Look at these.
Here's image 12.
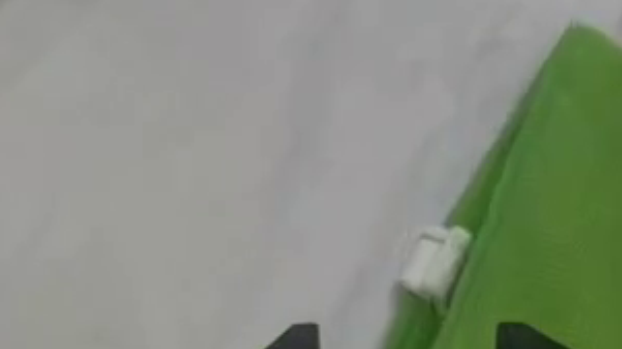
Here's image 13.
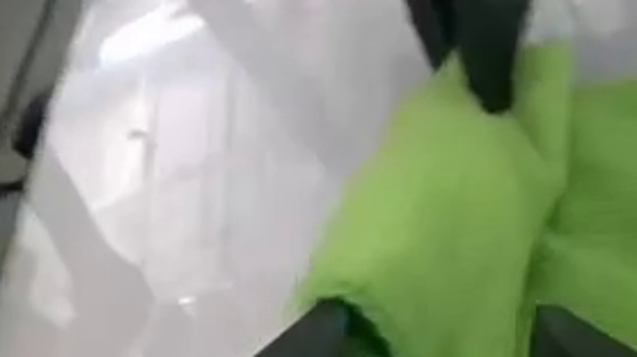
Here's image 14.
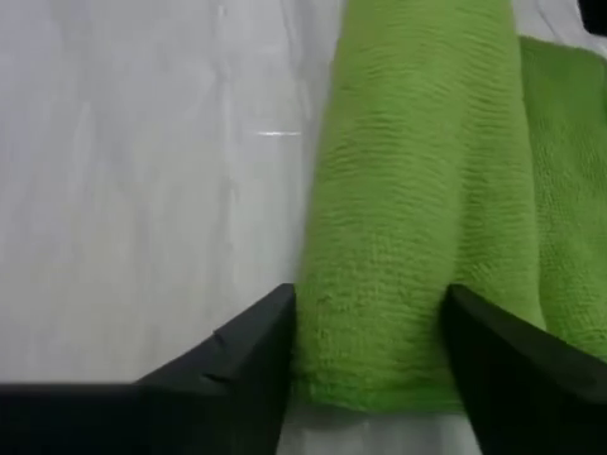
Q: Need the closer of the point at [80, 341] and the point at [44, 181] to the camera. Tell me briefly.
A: The point at [80, 341], I think.
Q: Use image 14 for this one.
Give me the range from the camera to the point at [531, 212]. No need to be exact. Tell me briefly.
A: About 12 cm.
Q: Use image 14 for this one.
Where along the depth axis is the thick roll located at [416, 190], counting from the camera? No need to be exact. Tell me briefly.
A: 11 cm from the camera.
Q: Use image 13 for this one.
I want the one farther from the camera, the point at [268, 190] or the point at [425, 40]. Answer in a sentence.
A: That would be the point at [268, 190].
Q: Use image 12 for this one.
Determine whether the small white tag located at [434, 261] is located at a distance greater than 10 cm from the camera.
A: yep
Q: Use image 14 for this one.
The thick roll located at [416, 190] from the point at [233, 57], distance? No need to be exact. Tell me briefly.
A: Estimated: 9 cm.
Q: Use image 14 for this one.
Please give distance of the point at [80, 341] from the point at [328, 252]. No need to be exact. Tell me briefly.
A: ~6 cm
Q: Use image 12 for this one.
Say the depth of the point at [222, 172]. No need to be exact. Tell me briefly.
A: 19 cm from the camera.
